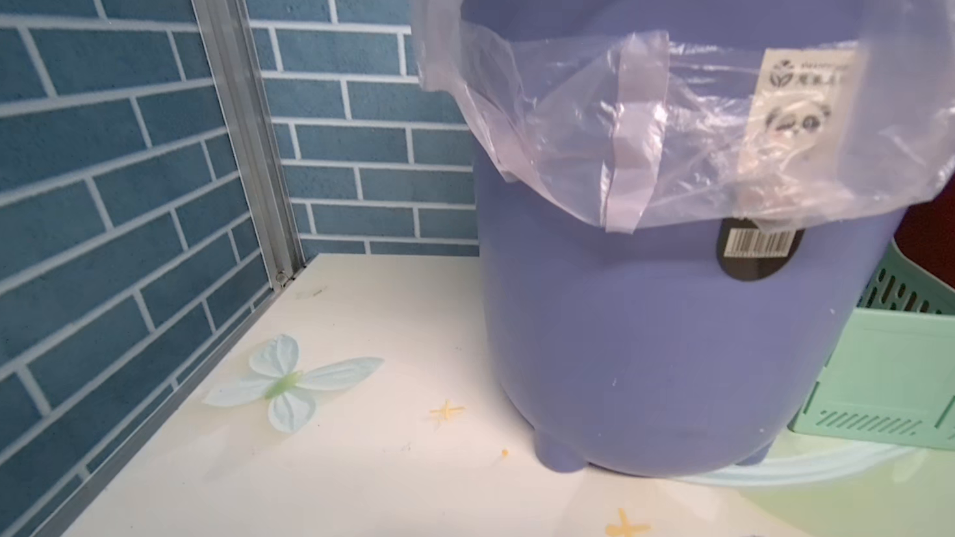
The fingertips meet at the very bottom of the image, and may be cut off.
For this image, determine the depth of the mint green file organiser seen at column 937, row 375. Give it in centimeters. Answer: about 23.1cm
is the mint green file organiser left of the jaws
Write 1 for yes and 0 for no. Answer: 0
